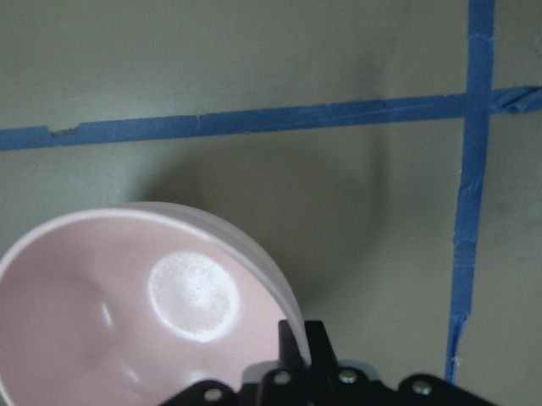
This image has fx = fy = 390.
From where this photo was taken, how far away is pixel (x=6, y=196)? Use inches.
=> Around 7.9 inches.
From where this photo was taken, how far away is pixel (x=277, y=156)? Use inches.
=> Around 7.2 inches.
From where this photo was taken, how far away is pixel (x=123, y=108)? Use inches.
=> Around 7.1 inches.
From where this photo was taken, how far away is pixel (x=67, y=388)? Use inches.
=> Around 6.0 inches.
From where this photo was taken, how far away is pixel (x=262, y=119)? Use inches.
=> Around 7.0 inches.
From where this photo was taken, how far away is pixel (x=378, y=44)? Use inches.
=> Around 6.5 inches.
